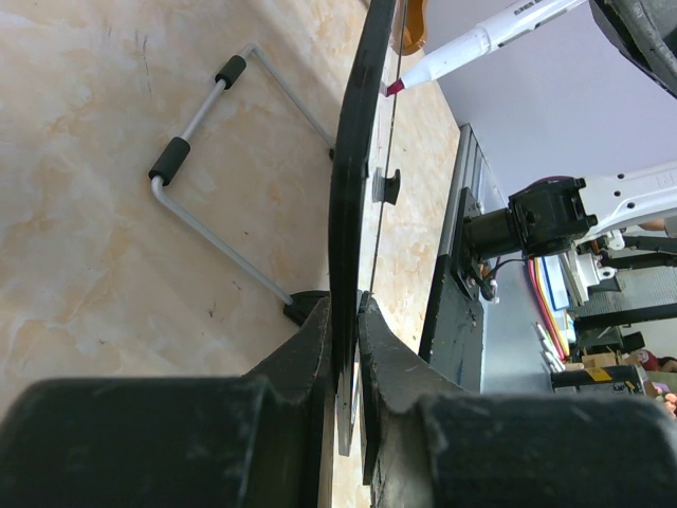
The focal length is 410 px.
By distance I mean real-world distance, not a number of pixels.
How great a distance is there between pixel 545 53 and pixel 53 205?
75.0cm

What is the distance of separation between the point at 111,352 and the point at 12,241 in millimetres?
54

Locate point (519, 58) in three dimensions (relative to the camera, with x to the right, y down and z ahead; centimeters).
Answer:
(29.7, -33.0, 69.0)

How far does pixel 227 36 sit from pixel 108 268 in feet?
0.597

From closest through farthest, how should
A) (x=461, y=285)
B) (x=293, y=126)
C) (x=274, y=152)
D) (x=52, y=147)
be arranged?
(x=52, y=147) → (x=274, y=152) → (x=293, y=126) → (x=461, y=285)

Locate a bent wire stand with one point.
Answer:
[170,160]

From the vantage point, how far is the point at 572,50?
663 mm

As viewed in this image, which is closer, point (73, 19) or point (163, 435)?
point (163, 435)

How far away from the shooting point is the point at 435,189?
54.4cm

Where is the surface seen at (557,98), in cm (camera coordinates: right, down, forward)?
(37.4, -27.2, 71.5)

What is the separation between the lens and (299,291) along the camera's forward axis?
270mm

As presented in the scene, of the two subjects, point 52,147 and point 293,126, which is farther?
point 293,126

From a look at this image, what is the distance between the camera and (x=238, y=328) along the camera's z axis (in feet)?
0.728

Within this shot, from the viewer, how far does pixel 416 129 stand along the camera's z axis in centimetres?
54.0

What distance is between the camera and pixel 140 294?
181 mm

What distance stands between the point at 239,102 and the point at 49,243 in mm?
152

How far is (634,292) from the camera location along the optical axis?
162.2cm

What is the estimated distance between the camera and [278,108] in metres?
0.301
